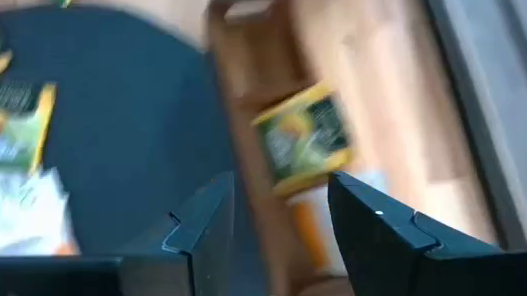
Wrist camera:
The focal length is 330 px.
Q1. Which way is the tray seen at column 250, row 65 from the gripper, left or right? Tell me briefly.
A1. Looks like left.

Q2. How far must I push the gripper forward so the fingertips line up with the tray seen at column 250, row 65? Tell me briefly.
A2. 215 mm or so.

